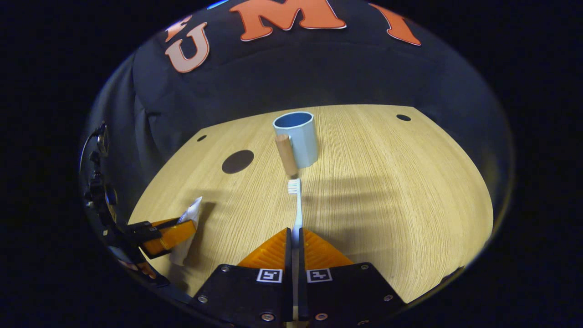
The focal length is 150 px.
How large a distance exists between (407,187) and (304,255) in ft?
0.769

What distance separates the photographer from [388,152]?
0.914 ft

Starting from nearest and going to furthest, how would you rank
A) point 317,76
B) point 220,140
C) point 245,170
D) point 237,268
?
point 237,268, point 245,170, point 317,76, point 220,140

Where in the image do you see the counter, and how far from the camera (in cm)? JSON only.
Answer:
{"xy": [387, 196], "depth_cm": 20.6}

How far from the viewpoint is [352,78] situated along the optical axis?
1.317ft

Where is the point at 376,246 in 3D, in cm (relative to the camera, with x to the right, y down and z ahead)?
(11.8, 12.4, 15.1)

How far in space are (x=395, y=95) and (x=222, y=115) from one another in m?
0.781

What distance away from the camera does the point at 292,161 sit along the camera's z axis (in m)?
0.250

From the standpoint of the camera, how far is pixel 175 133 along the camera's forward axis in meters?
0.627

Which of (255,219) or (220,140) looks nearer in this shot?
(255,219)

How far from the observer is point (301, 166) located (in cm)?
30.3

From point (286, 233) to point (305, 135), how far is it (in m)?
0.187

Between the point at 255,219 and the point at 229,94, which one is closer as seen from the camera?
the point at 255,219

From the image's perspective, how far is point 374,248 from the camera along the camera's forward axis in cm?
15.0

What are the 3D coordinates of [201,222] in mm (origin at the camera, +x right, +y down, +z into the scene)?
(-189, 127, 244)

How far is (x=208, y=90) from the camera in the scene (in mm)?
494

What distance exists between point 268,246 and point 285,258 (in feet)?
0.076

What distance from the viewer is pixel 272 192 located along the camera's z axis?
10.68 inches
